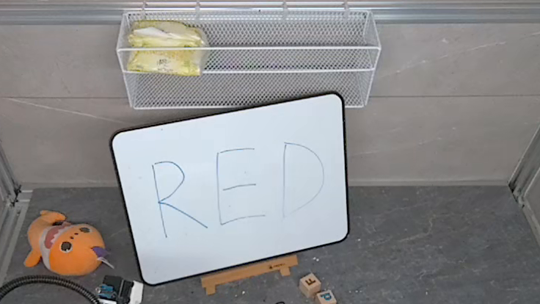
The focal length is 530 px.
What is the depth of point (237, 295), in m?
1.048
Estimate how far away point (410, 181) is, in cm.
127.0
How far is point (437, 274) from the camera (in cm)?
108.2
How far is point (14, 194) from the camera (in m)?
1.256
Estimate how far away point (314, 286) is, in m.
1.033
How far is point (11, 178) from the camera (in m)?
1.241
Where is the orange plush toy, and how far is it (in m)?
(70, 249), 1.013 m
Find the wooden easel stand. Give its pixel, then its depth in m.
(285, 266), 1.040 m
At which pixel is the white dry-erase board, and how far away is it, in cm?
(213, 192), 95.3 cm
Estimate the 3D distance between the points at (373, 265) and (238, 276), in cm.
29.0
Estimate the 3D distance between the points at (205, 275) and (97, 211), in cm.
34.0
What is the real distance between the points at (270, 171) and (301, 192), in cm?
7.7
